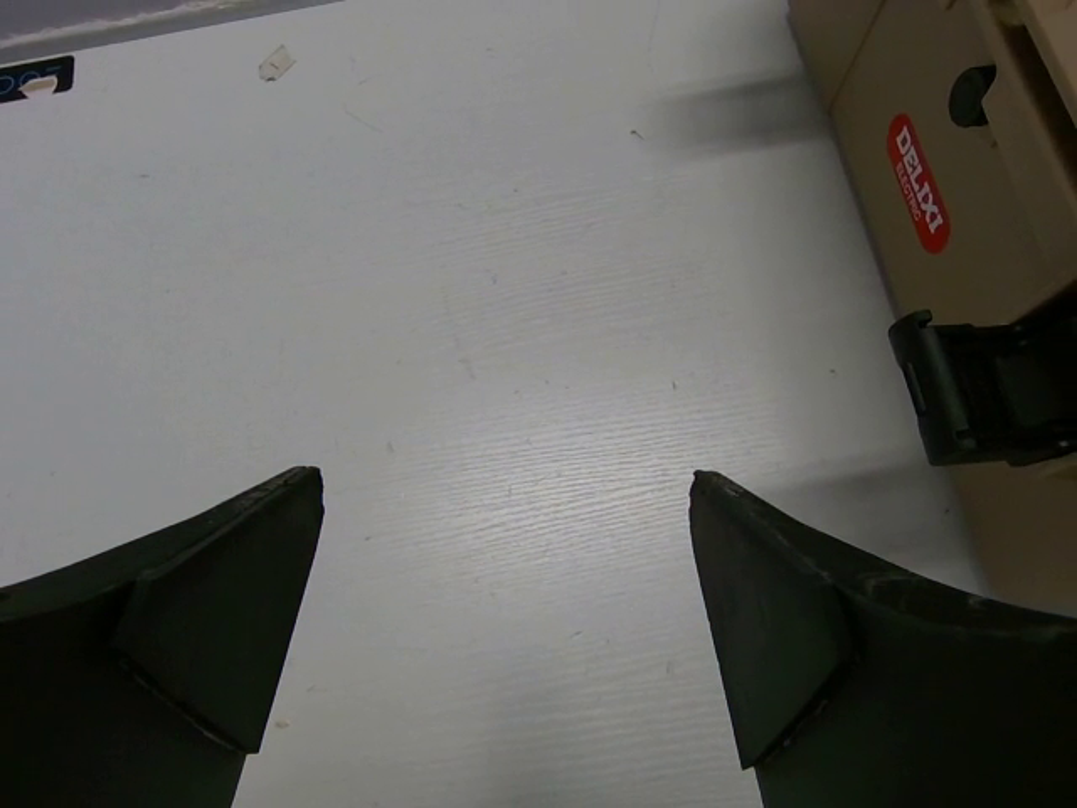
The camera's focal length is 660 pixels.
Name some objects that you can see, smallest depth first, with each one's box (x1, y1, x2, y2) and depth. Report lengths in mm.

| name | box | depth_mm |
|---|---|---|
| black plastic part | [890, 310, 1077, 466] | 225 |
| black plastic part | [947, 64, 996, 128] | 263 |
| brown cardboard box | [789, 0, 1077, 613] | 280 |

